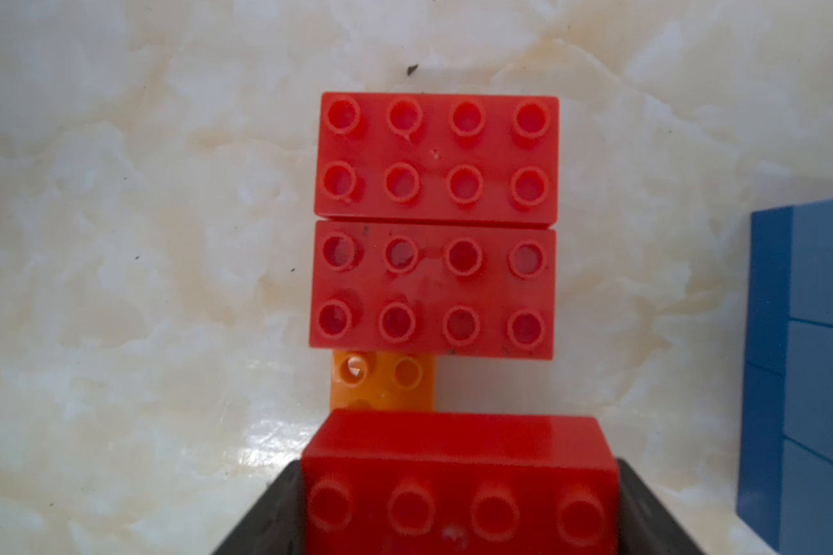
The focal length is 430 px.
[INFO] the orange brick at (381, 385) left-right offset from the gripper axis: Left: 2.3cm
[INFO] remaining stroke from the fingertips to the orange brick at (381, 385): 3.3cm
[INFO] Euclidean distance to the single red brick at (457, 536) from fingertips: 1.4cm
